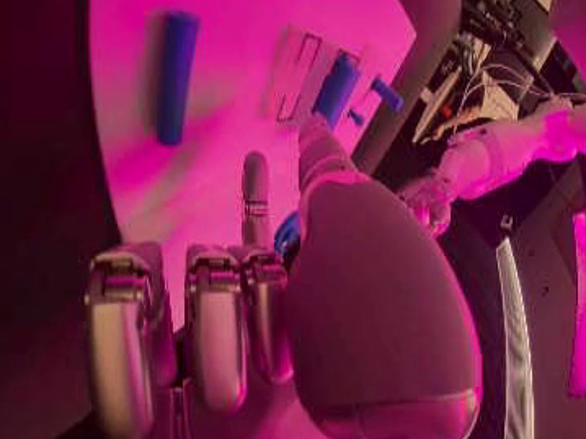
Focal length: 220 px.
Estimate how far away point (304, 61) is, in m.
0.14
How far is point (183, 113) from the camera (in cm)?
9.0
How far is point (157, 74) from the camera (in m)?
0.08
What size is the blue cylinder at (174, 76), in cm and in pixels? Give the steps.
Real span ≈ 4.9 cm
Edges: (168, 144), (181, 11)
Span in pixels = √((181 - 168)² + (144 - 11)²) = 134 px
